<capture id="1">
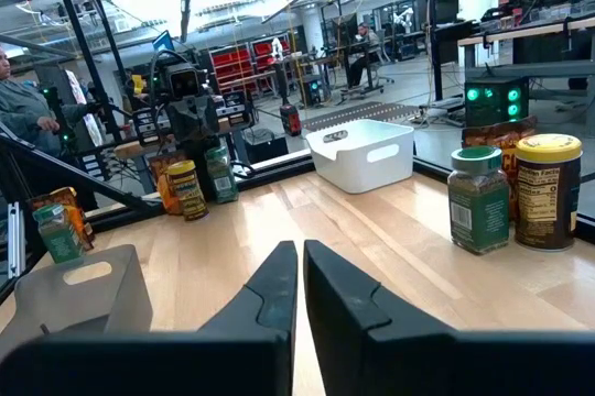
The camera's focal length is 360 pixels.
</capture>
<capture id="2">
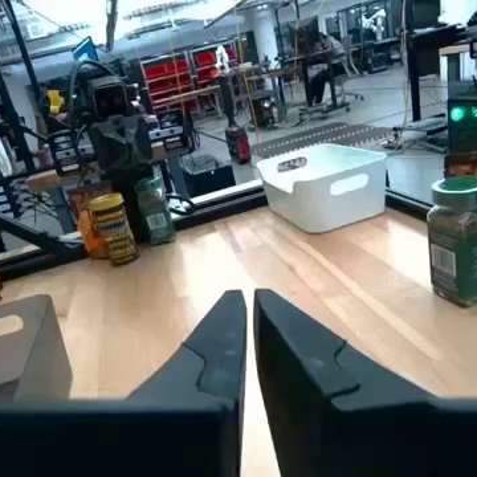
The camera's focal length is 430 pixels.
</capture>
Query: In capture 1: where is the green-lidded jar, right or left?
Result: right
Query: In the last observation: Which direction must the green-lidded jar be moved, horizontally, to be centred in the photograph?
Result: left
